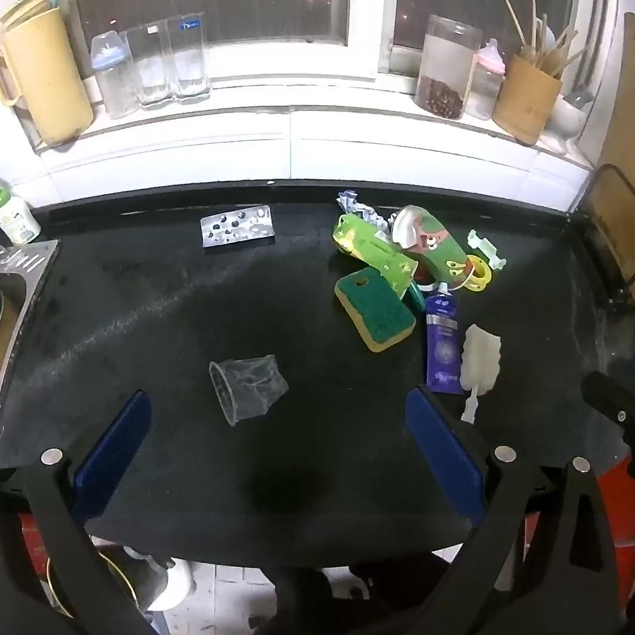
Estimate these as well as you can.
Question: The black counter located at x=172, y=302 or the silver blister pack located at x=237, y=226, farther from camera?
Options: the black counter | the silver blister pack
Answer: the silver blister pack

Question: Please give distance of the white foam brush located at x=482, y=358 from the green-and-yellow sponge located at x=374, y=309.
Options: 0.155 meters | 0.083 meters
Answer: 0.155 meters

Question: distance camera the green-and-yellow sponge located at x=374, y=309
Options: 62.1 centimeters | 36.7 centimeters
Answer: 36.7 centimeters

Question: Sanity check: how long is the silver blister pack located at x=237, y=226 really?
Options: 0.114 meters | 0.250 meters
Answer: 0.114 meters

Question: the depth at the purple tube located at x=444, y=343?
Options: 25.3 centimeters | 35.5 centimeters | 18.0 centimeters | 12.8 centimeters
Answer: 35.5 centimeters

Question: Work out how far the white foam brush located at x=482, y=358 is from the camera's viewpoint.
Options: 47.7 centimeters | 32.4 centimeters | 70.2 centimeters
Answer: 32.4 centimeters

